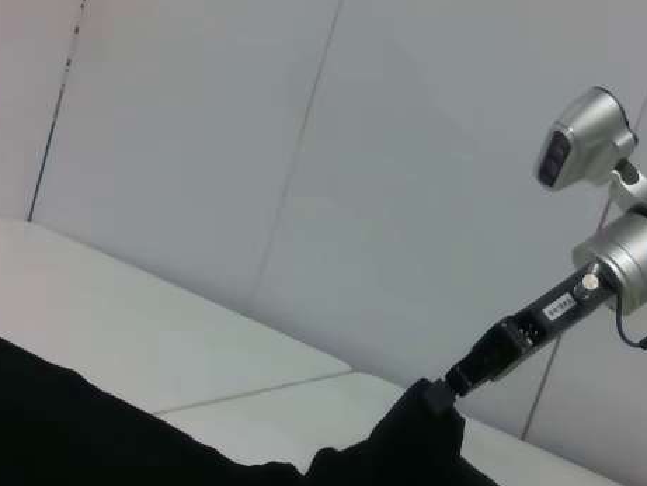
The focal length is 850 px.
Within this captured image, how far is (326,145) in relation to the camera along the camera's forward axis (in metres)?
0.971

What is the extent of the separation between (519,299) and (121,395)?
42.8 centimetres

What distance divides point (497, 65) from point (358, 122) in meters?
0.159

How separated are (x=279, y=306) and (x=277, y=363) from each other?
0.135 m

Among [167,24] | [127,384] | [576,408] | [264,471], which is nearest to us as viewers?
[264,471]

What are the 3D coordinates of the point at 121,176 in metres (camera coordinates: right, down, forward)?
(-0.259, -0.086, 1.087)

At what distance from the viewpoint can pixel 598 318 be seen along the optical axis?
0.853m

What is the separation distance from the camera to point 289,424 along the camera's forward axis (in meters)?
0.712

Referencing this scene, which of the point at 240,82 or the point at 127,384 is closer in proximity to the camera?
the point at 127,384

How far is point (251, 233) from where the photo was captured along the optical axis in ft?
3.325

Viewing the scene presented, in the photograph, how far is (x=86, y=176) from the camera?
1109 mm

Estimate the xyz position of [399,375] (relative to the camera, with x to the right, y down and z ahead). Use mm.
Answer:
(83, 146, 942)

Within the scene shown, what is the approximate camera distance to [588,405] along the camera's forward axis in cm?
86.0

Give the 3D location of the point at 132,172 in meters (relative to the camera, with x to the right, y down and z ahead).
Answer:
(-0.242, -0.090, 1.080)

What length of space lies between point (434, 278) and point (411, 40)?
256 mm

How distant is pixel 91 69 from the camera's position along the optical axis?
1.100 m

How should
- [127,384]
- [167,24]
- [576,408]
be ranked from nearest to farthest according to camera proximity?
[127,384] → [576,408] → [167,24]

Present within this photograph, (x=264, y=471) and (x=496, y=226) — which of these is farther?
(x=496, y=226)

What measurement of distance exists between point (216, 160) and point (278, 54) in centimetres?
14.6

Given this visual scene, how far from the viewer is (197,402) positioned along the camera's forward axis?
0.693 m

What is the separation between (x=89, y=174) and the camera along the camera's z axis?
1108 mm

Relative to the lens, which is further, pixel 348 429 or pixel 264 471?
pixel 348 429

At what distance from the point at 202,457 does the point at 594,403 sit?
454 millimetres
